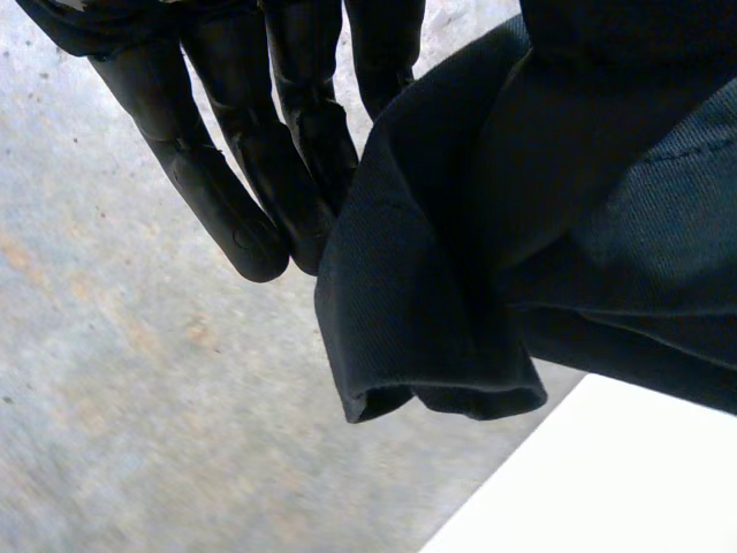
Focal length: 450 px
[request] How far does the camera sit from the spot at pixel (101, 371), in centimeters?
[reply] About 50.5 cm
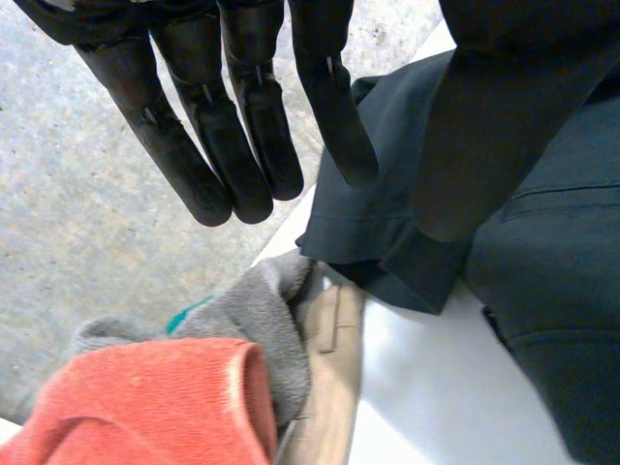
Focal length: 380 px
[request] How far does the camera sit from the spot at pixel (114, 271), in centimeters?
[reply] About 52.4 cm
